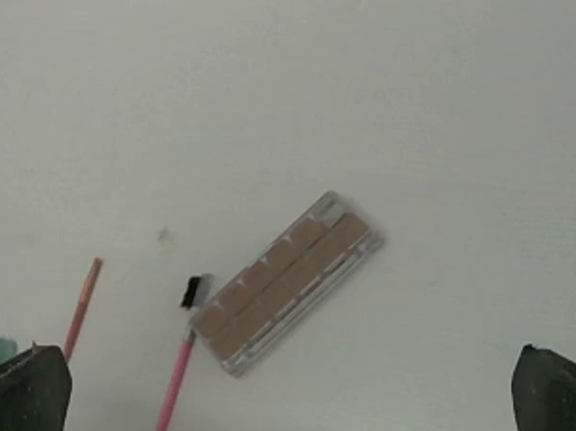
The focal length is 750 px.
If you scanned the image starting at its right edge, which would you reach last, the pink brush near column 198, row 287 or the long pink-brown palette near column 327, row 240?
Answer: the pink brush
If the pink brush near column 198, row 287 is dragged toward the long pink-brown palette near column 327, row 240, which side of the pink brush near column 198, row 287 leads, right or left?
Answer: right
